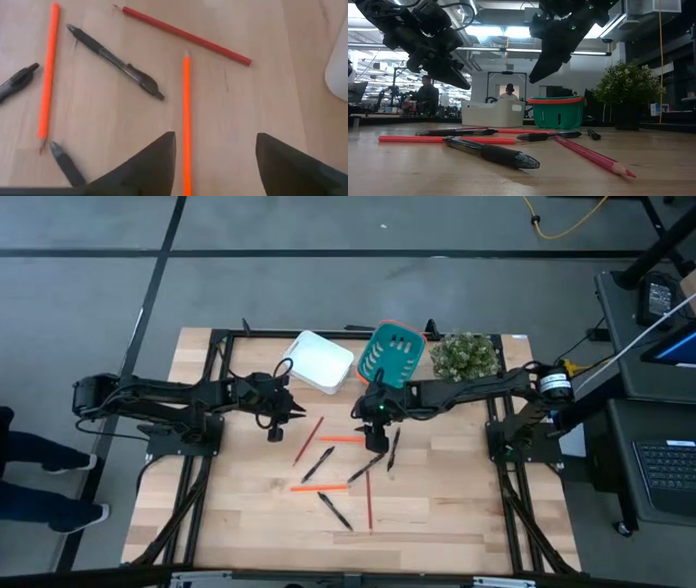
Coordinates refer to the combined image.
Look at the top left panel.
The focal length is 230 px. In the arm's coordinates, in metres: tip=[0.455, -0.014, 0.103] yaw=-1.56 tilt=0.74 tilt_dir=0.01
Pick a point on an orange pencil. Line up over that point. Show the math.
Orange pencil: pixel (186, 136)
Spot straight below the gripper: (206, 174)
Offset right in the image ~ -0.020 m
Offset up in the image ~ 0.035 m
Image right, in the arm's axes = (cos(yaw), sin(yaw)) = (cos(-1.56), sin(-1.56)) = (0.011, -1.000)
Image up, in the arm's axes = (-sin(yaw), cos(yaw)) = (1.000, 0.011)
Move = offset right * image right + offset up * image up = -0.020 * (0.011, -1.000) + 0.035 * (1.000, 0.011) = (0.035, 0.020) m
Target = tip + move = (0.455, -0.014) + (0.035, 0.020) = (0.490, 0.006) m
Length of the move = sqrt(0.035**2 + 0.020**2) = 0.040 m
Lined up before the move (within 0.02 m)? 0.040 >= 0.02, so no
